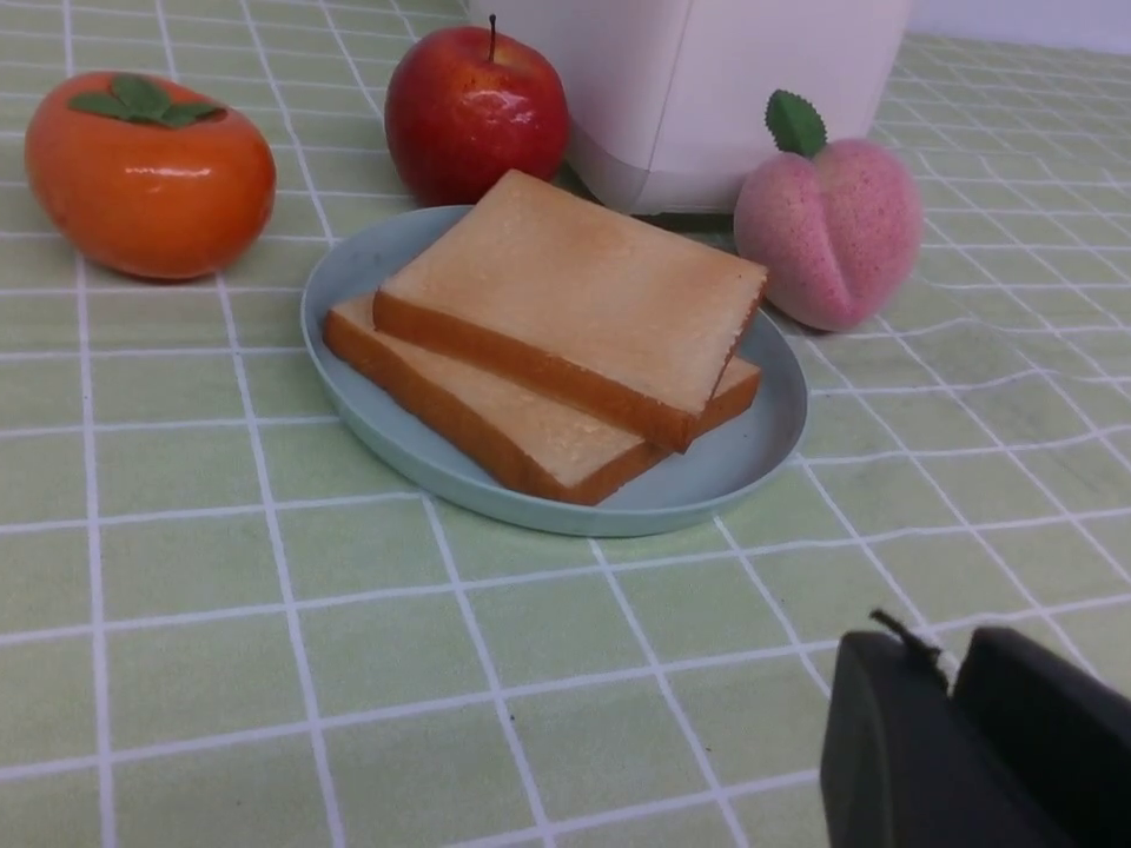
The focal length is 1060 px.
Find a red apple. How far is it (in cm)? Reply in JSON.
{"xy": [474, 112], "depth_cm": 42.8}
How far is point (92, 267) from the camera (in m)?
0.387
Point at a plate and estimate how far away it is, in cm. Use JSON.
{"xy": [774, 443], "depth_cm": 37.4}
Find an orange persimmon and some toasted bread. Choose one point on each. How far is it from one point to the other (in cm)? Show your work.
Orange persimmon: at (151, 170), depth ≈ 34.9 cm
Toasted bread: at (575, 293), depth ≈ 37.0 cm
Difference in the image plane ≈ 14.5 cm
Depth difference = 37.0 − 34.9 = 2.1 cm
Distance = √(difference in the image plane² + depth difference²) = √(14.5² + 2.1²) = 14.7 cm
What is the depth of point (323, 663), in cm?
27.4
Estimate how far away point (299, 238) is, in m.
0.433
